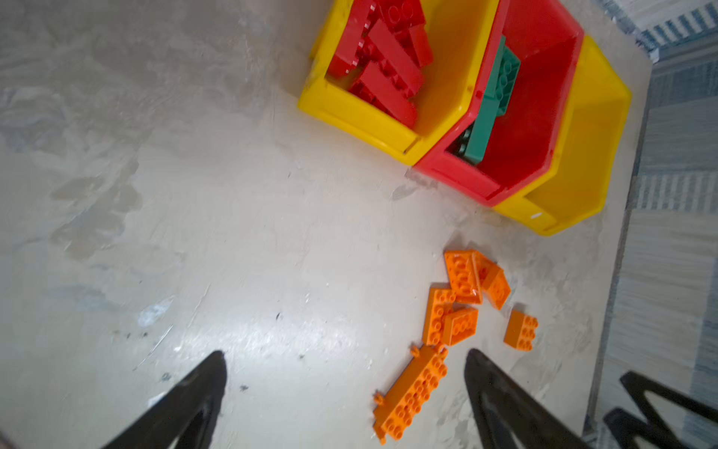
[request] Can you tell me the distance from the gripper's fingers to the bare yellow bin at x=564, y=197? Measure in cm. Return JSON.
[reply] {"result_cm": 37.9}
[request] Which way is the red container at x=542, y=31 from the fingertips, left or right, and how far? Measure in cm. Return JSON. Use signs: + is left.
[reply] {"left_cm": -20.8}
[request] What forward advance puts the fingertips level with the red container at x=542, y=31? Measure in cm. Return JSON.
[reply] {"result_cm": 24.7}
